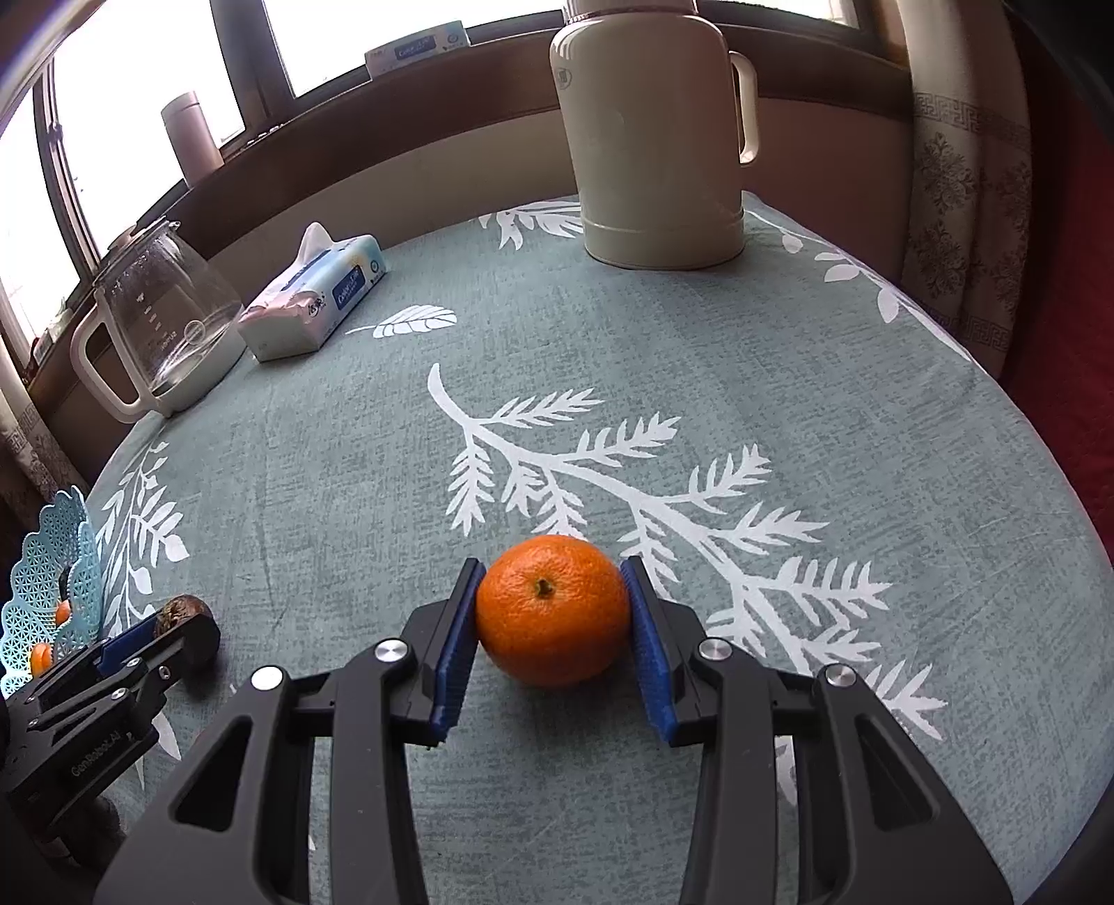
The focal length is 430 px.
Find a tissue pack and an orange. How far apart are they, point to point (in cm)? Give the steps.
Tissue pack: at (315, 294), depth: about 28.1 cm
Orange: at (551, 601), depth: about 9.2 cm
Offset in the image plane: about 24.6 cm
Depth offset = 28.1 - 9.2 = 18.9 cm
Distance = sqrt(offset in the image plane^2 + depth offset^2) = sqrt(24.6^2 + 18.9^2) = 31.0 cm
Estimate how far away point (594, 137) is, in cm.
21.5
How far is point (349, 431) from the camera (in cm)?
20.8
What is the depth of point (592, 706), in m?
0.106
